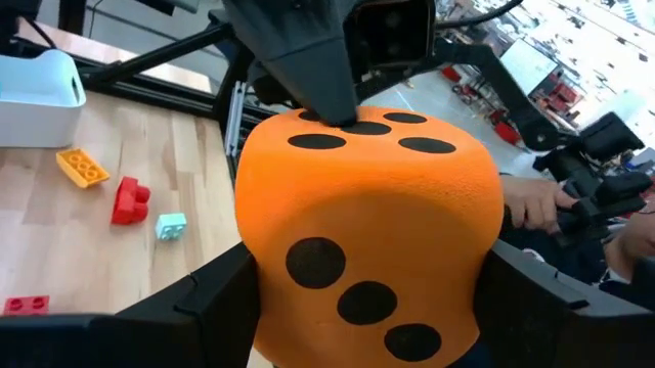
In the real scene, the spot at pixel (298, 177) and the die at (369, 225) are separated by 2 cm, point to point.
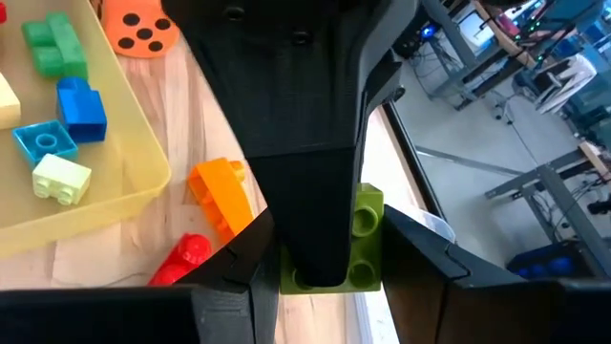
In the real scene, the spot at pixel (530, 82) and the red brick at (181, 260) are separated by 458 cm, point to point.
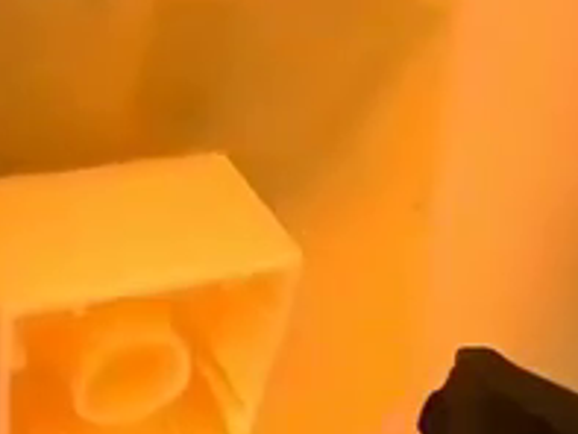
In the real scene, the small yellow brick at (121, 332) and the spot at pixel (503, 16) are separated by 6 cm, point to point.
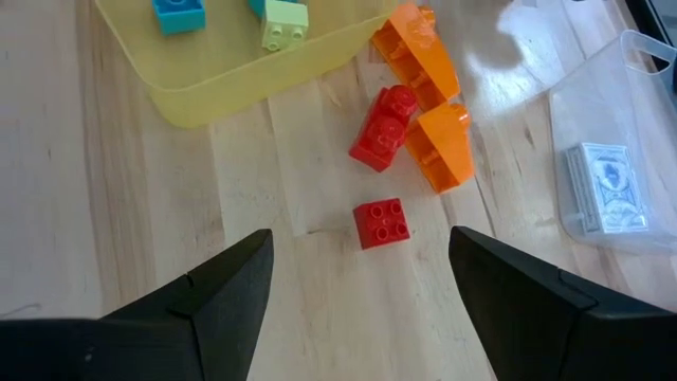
In the real scene, the spot at pixel (110, 94) and the card pack at (611, 185) are separated by 44 cm, point to point.
